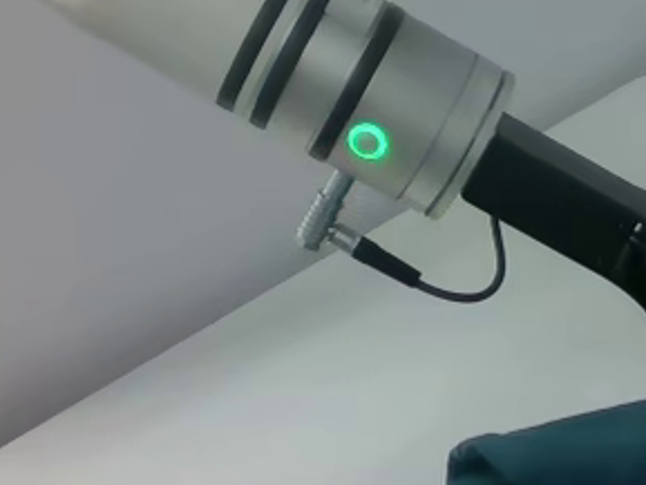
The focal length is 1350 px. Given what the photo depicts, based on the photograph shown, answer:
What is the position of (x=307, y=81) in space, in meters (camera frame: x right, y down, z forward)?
(-0.005, -0.053, 0.444)

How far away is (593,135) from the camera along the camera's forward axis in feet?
2.823

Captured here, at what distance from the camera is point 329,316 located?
0.796 metres

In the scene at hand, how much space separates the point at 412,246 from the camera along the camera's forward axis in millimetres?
833

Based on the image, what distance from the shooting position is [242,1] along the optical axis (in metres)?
0.444

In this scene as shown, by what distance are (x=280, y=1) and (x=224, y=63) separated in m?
0.027

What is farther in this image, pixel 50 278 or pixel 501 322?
pixel 50 278

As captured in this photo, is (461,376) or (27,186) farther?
(27,186)

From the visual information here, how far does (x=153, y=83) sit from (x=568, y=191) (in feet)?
1.429

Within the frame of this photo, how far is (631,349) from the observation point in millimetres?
601

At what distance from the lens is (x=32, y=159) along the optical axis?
0.836 m

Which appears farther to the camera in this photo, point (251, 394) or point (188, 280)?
point (188, 280)

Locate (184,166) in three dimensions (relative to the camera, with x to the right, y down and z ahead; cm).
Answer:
(-8.6, -4.8, 86.5)

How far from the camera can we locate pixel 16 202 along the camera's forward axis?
84.1cm

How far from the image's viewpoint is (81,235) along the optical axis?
858 millimetres

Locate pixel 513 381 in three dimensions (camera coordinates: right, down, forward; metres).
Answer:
(0.088, 0.065, 0.627)

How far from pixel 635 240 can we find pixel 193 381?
395 millimetres

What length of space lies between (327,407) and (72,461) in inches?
6.66

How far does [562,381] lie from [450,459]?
0.077 meters

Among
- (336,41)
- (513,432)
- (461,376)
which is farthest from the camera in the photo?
(461,376)

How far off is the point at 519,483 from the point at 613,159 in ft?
1.087

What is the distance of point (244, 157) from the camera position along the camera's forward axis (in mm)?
874

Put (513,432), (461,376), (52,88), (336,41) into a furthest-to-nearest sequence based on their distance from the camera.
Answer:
1. (52,88)
2. (461,376)
3. (513,432)
4. (336,41)
